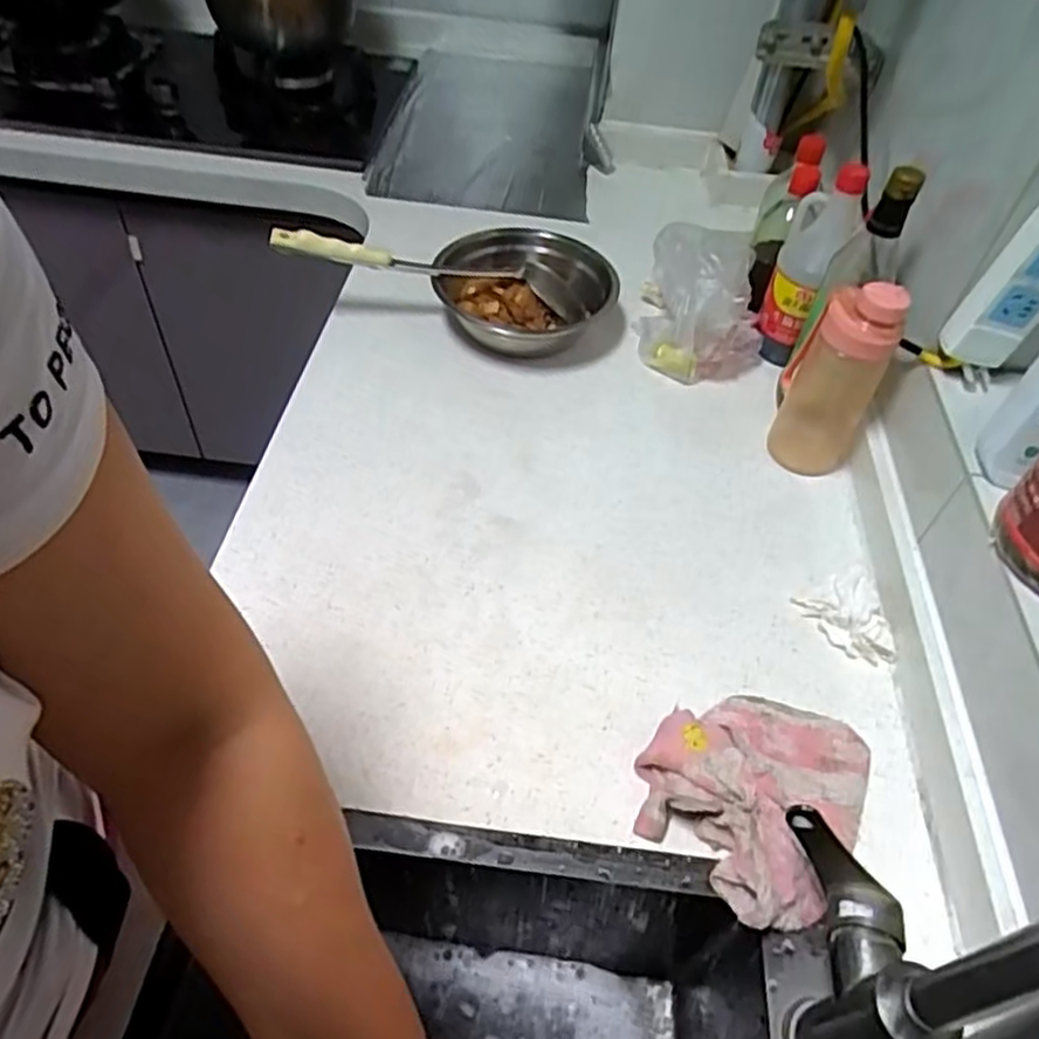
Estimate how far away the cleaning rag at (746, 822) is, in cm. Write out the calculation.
Endpoints: (634, 764), (871, 764)
Real size ≈ 16.8 cm
Apparent size = 871 - 634 = 237 px
Focal length ≈ 760 px
Depth = focal length × real size / apparent size = 760 × 16.8 / 237 = 53.9 cm
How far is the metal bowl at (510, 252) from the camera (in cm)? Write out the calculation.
Endpoints: (431, 287), (619, 287)
Real size ≈ 22.1 cm
Apparent size = 619 - 431 = 188 px
Depth = focal length × real size / apparent size = 760 × 22.1 / 188 = 89.3 cm
